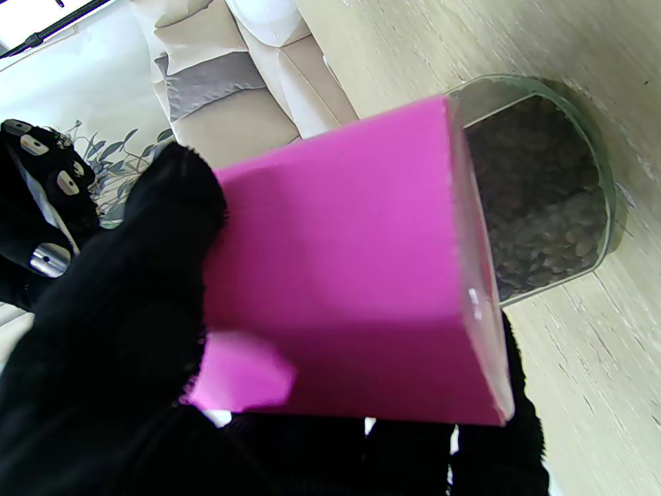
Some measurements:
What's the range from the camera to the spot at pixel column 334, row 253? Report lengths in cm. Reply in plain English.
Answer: Roughly 8 centimetres from the viewpoint.
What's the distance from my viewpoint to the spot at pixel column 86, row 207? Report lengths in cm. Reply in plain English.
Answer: It's about 19 centimetres away.
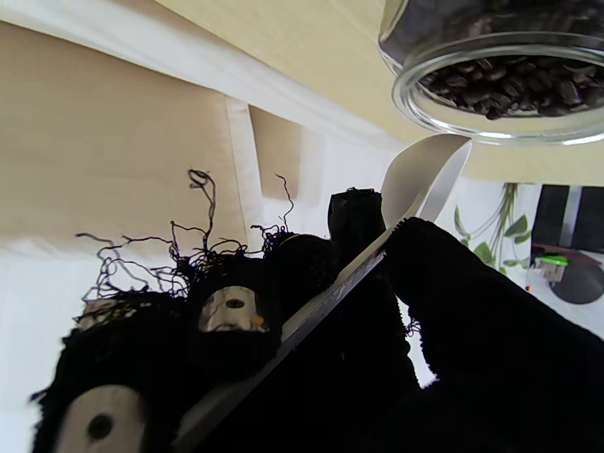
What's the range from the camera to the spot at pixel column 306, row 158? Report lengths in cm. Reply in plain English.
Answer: Roughly 52 centimetres from the viewpoint.
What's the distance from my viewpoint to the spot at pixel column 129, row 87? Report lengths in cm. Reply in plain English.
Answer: It's about 36 centimetres away.
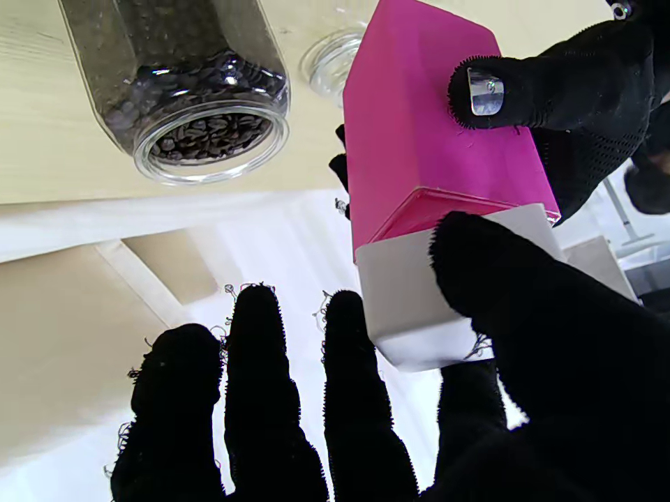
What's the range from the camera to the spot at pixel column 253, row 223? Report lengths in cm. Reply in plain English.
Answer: Roughly 70 centimetres from the viewpoint.
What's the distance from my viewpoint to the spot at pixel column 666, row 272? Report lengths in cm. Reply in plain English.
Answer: It's about 322 centimetres away.
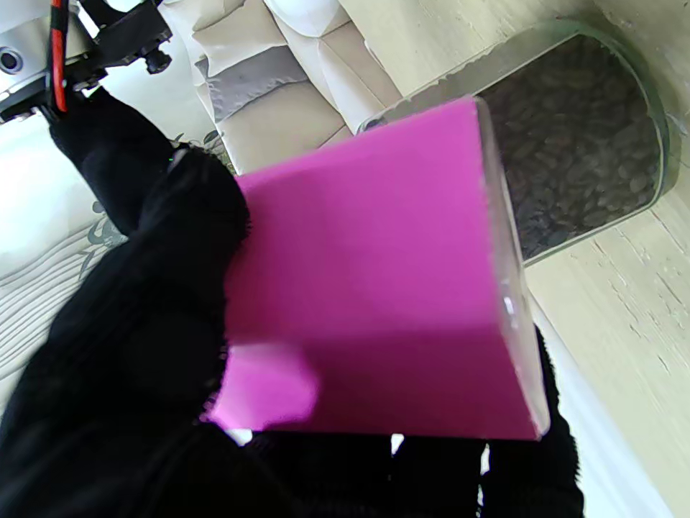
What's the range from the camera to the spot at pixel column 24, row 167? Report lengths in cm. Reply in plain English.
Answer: Roughly 90 centimetres from the viewpoint.
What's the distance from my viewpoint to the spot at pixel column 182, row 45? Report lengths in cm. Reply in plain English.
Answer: It's about 91 centimetres away.
